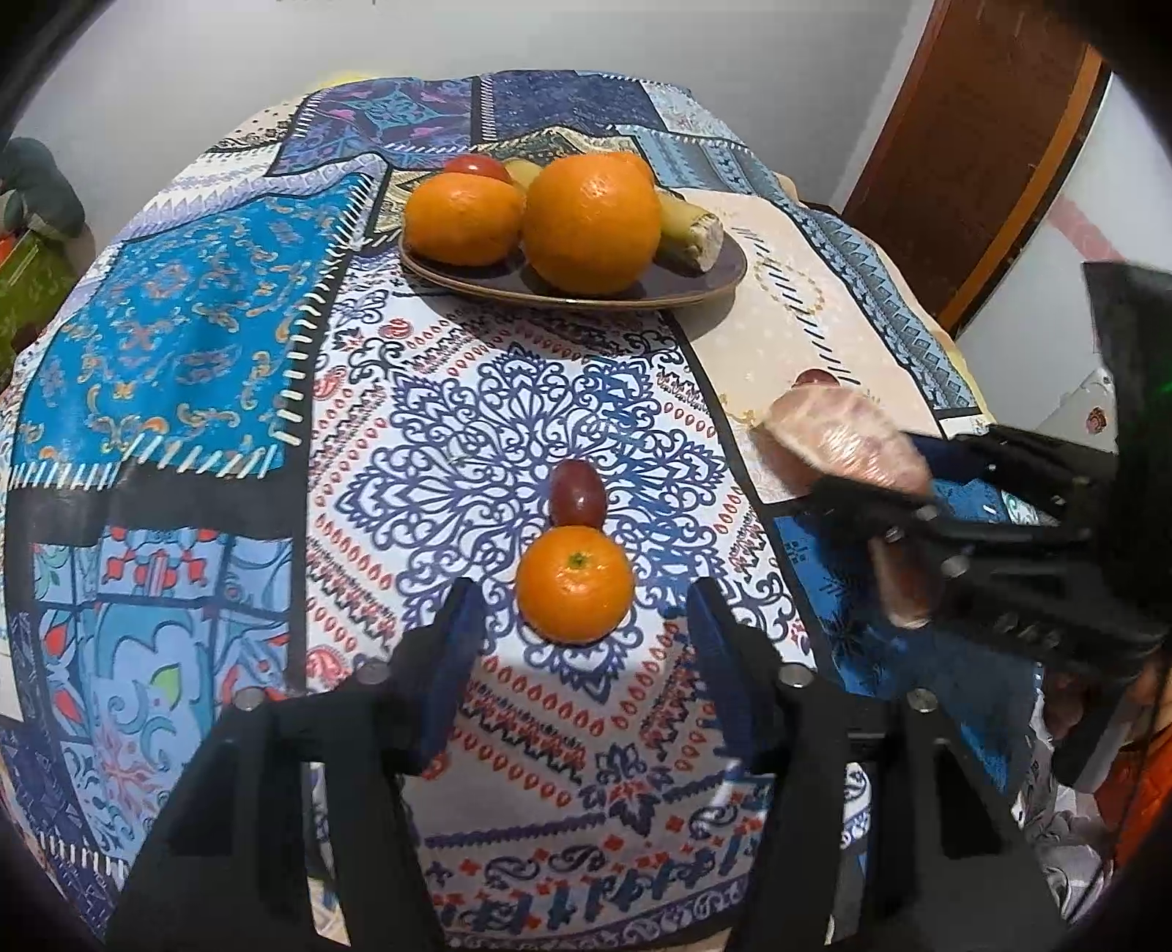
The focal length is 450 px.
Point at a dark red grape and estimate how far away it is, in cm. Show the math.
Position in the image: (577, 493)
Opposite edges: (549, 494), (606, 494)
Size in the image = 606 - 549 = 57 px
Real size: about 1.9 cm
Distance = focal length * real size / size in the image = 450 * 1.9 / 57 = 15.0 cm
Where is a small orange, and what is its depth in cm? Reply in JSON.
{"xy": [575, 584], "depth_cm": 11.6}
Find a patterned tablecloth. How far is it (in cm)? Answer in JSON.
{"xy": [220, 381], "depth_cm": 15.4}
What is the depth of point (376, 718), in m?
0.064
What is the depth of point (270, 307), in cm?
18.2
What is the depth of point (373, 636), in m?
0.121
